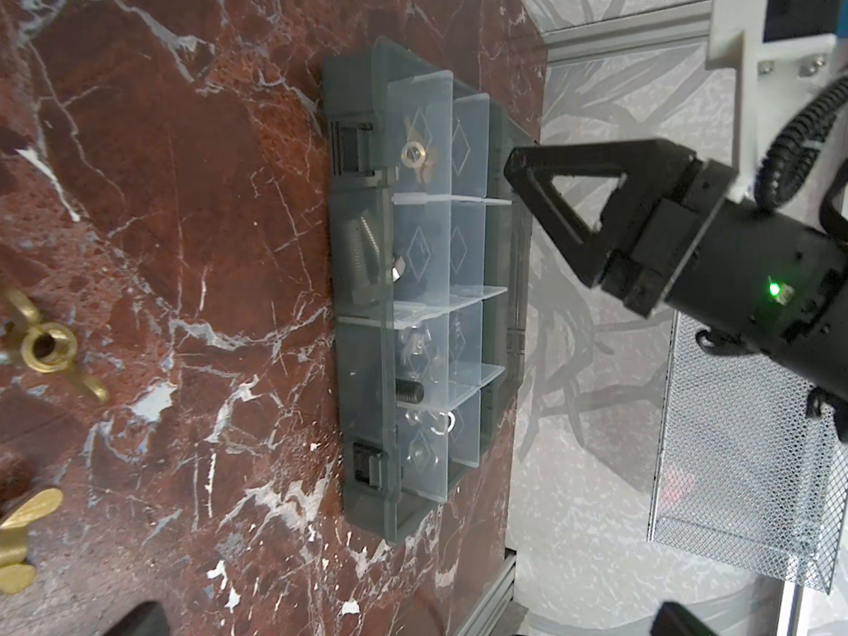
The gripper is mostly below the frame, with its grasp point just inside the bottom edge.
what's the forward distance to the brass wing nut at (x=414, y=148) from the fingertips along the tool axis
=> Approximately 28.8 cm.
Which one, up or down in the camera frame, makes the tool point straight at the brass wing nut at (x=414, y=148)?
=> Up.
